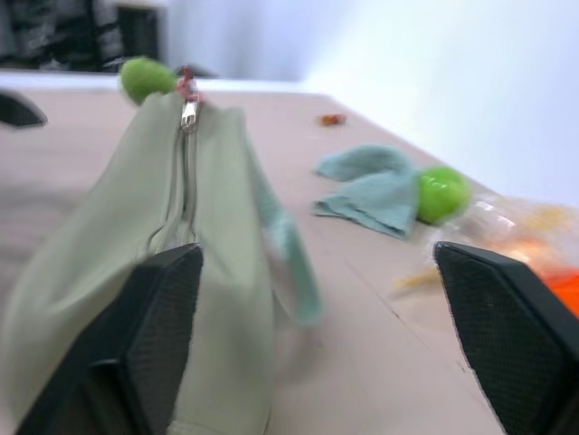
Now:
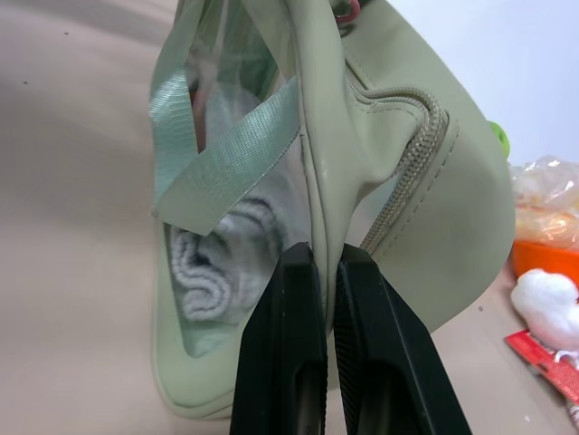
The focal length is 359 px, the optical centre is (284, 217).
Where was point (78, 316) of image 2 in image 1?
out of view
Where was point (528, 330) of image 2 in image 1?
hidden
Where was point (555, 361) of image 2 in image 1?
hidden
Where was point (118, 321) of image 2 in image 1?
out of view
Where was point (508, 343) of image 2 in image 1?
hidden
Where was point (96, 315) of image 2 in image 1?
out of view
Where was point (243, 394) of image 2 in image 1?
on the gripper
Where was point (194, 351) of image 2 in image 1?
out of view
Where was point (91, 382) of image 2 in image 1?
out of view
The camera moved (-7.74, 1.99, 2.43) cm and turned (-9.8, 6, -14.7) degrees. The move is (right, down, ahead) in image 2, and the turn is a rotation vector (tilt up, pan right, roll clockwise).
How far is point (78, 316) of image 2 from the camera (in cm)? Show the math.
Same point in image 1: out of view, so can't triangulate
Depth by eye ≈ 16.2 cm
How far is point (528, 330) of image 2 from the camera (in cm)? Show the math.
Same point in image 1: hidden, so can't triangulate
Depth by eye ≈ 30.9 cm
